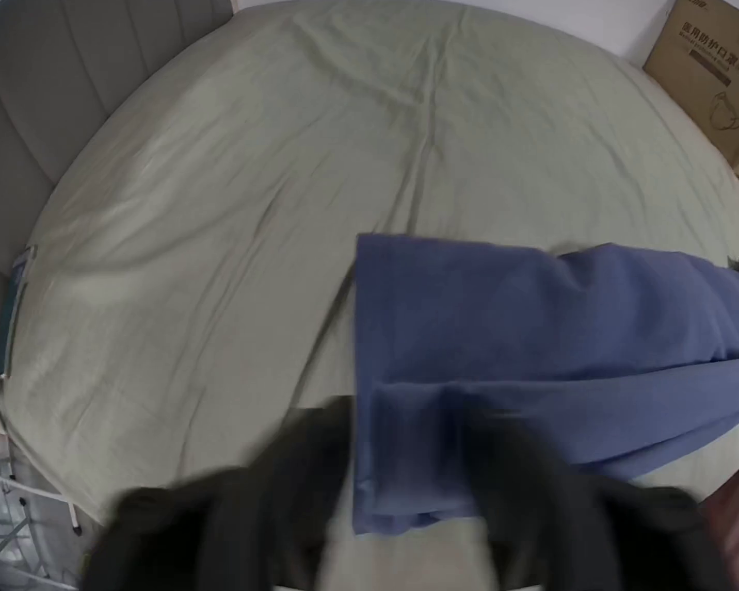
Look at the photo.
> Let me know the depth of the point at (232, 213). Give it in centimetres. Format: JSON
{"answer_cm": 20.7}
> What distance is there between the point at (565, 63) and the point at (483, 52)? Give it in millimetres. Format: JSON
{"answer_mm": 223}
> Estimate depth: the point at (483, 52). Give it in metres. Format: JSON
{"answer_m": 0.348}
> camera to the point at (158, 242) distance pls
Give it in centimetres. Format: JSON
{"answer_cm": 19.9}
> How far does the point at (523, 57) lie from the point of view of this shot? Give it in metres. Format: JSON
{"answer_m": 0.357}
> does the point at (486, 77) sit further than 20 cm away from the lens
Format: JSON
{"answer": true}
